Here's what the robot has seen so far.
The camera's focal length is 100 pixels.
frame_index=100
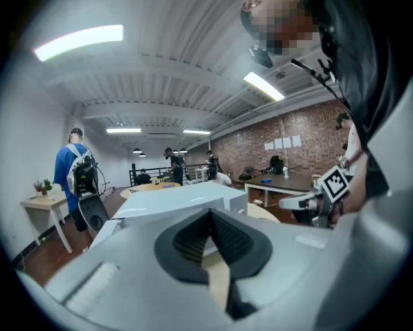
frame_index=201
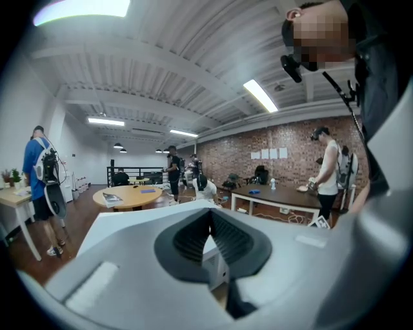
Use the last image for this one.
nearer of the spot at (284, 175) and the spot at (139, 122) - the spot at (284, 175)
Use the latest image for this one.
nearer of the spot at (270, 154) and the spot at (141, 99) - the spot at (141, 99)
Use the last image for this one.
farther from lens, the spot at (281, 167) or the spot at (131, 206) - the spot at (281, 167)
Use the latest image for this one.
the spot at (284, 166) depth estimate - 2.25 m
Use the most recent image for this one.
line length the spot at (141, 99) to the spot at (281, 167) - 4.22 m
